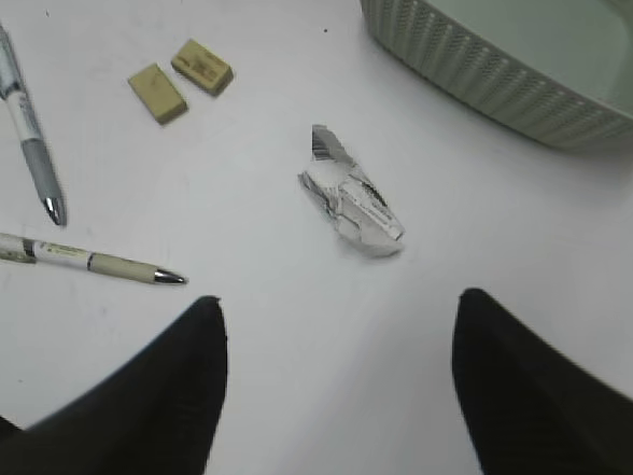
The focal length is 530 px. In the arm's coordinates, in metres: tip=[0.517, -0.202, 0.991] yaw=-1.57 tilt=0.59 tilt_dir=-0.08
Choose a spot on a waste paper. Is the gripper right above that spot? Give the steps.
Waste paper: at (351, 204)
Where the gripper would land: (317, 317)
Offset right in the picture ≈ 0.022 m
Offset up in the picture ≈ 0.070 m
Picture right, in the arm's axes = (cos(yaw), sin(yaw)) = (cos(-1.57), sin(-1.57)) = (0.001, -1.000)
Picture up, in the arm's axes = (-sin(yaw), cos(yaw)) = (1.000, 0.001)
Move = offset right × picture right + offset up × picture up = 0.022 × (0.001, -1.000) + 0.070 × (1.000, 0.001) = (0.070, -0.022) m
Goal = tip + move = (0.517, -0.202) + (0.070, -0.022) = (0.587, -0.224) m
Distance to move = √(0.070² + (-0.022)²) = 0.073 m
Lined up (within 0.02 m)? 0.073 ≥ 0.02, so no
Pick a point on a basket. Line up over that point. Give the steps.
Basket: at (517, 74)
Where the gripper would land: (317, 317)
Offset right in the picture ≈ 0.104 m
Offset up in the picture ≈ 0.126 m
Picture right, in the arm's axes = (cos(yaw), sin(yaw)) = (cos(-1.57), sin(-1.57)) = (0.001, -1.000)
Picture up, in the arm's axes = (-sin(yaw), cos(yaw)) = (1.000, 0.001)
Move = offset right × picture right + offset up × picture up = 0.104 × (0.001, -1.000) + 0.126 × (1.000, 0.001) = (0.126, -0.104) m
Goal = tip + move = (0.517, -0.202) + (0.126, -0.104) = (0.643, -0.306) m
Distance to move = √(0.126² + (-0.104)²) = 0.163 m
Lined up already (within 0.02 m)? 0.163 ≥ 0.02, so no
